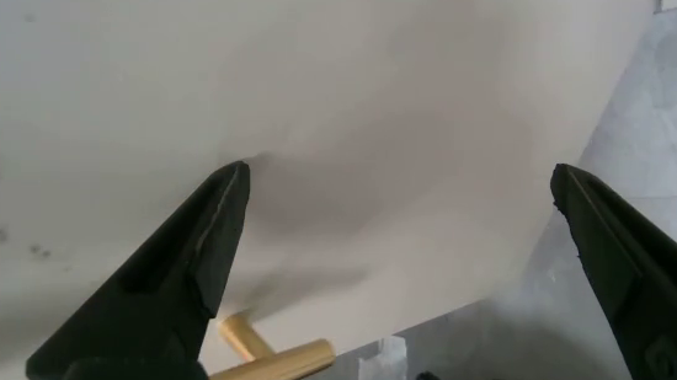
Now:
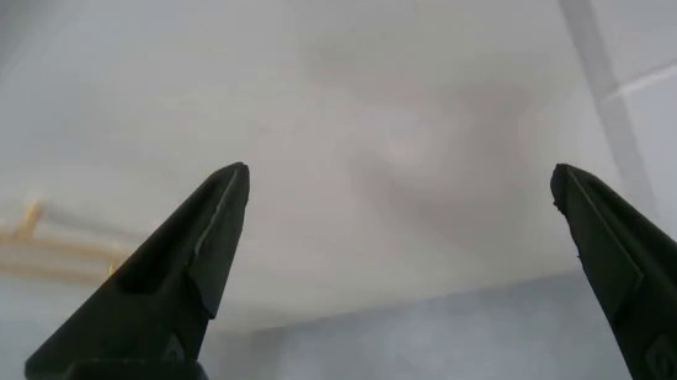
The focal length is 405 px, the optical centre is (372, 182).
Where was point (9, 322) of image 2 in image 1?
out of view
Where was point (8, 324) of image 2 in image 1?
out of view
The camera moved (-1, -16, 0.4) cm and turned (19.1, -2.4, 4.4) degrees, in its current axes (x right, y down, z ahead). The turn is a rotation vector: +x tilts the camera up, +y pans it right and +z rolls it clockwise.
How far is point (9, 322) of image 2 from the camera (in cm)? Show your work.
In image 1: out of view, so can't triangulate
Depth by eye ~ 61.2 cm
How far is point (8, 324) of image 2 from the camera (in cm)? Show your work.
In image 1: out of view, so can't triangulate
Depth by eye ~ 61.1 cm
